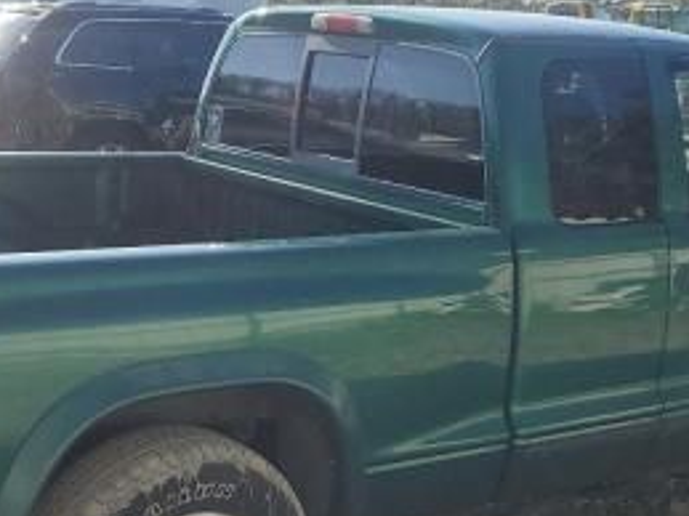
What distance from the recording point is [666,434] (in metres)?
4.08

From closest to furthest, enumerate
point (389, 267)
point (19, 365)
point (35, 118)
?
point (19, 365) → point (389, 267) → point (35, 118)

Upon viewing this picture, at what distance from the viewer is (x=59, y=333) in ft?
8.87

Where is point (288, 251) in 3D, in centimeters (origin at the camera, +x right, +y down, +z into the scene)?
(-15, -2, 310)

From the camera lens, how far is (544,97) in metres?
3.79

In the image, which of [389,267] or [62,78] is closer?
[389,267]

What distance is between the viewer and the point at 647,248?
385cm

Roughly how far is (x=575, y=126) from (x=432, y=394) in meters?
1.03

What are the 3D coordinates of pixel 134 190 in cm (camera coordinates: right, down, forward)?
(-86, -27, 491)

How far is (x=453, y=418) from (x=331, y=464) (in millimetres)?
388

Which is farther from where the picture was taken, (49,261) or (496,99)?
(496,99)

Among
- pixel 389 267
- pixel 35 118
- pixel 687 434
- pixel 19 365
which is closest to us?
pixel 19 365

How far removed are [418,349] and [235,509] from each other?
672 mm

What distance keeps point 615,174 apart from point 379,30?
0.95 m

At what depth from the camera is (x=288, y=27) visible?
15.2 feet

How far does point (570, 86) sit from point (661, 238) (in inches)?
21.9

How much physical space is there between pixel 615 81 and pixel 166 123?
796cm

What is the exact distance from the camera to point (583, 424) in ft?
12.4

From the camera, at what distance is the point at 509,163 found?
365 centimetres

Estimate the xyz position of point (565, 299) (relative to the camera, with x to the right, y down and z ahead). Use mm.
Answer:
(654, 127, 3632)

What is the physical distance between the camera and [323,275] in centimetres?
312

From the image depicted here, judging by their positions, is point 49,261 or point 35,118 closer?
point 49,261

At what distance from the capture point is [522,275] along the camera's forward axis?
3519mm
